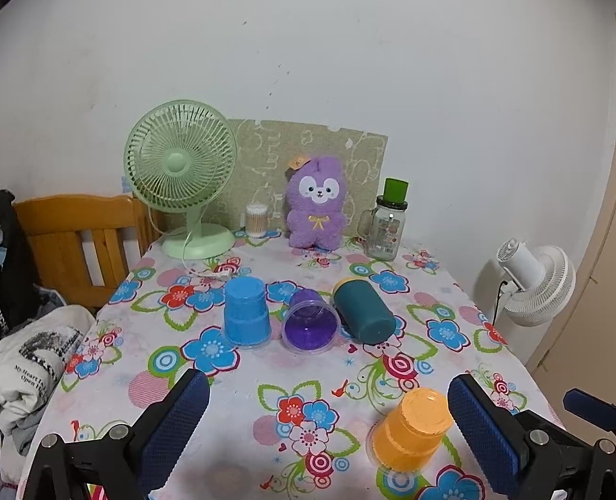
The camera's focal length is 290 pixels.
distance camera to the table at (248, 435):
251mm
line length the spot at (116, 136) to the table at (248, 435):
754mm
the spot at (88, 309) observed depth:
726mm
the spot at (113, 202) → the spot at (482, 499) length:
924mm
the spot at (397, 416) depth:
214mm
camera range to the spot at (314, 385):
323mm
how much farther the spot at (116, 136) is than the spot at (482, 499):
427mm
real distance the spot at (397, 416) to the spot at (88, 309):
951mm
